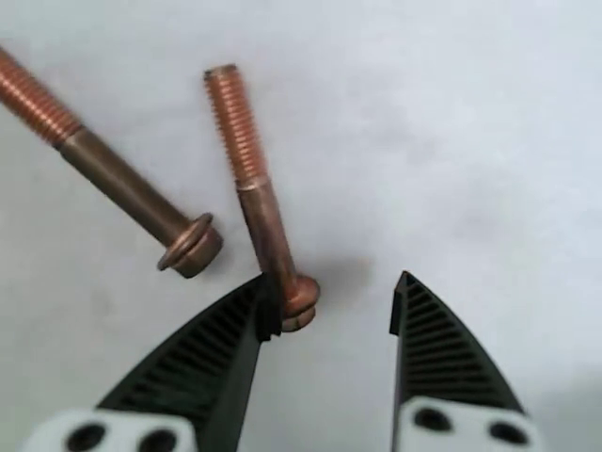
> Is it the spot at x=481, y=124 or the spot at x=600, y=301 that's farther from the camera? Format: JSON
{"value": "spot at x=600, y=301"}
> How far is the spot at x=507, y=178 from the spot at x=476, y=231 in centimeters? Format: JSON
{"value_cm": 1.8}
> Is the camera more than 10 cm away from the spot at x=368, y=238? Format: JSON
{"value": true}
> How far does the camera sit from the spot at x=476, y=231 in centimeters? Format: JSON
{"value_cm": 13.3}
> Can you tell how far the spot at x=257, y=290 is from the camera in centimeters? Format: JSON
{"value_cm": 12.3}
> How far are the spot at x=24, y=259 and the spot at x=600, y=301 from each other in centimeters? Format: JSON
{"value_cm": 19.3}
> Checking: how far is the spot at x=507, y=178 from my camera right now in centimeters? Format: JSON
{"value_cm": 12.5}
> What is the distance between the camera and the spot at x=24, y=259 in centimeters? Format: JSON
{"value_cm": 14.1}
